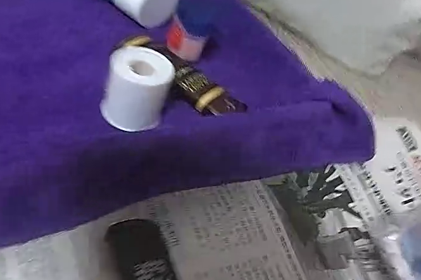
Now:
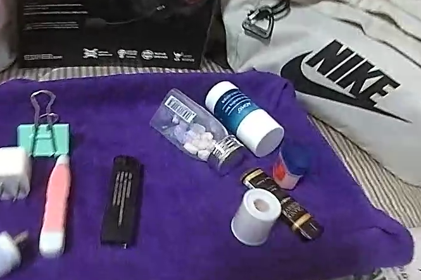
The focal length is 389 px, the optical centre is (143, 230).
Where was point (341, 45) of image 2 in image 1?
out of view
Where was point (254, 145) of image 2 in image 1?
[137, 7]
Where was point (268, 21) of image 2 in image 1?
out of view
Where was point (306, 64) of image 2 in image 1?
out of view
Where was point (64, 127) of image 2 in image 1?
out of view
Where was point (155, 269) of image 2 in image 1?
out of view
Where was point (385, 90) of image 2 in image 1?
out of view
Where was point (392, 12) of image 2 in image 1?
out of view
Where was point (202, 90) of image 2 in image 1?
out of view
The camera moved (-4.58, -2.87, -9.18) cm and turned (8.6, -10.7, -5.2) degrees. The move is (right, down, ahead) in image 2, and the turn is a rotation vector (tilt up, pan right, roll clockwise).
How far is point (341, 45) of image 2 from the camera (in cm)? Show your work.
Same point in image 1: out of view, so can't triangulate
Depth by eye ≈ 31.6 cm
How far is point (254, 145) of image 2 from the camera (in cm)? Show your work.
Same point in image 1: (137, 7)
Lens distortion: too large to triangulate
Depth by eye ≈ 31.5 cm
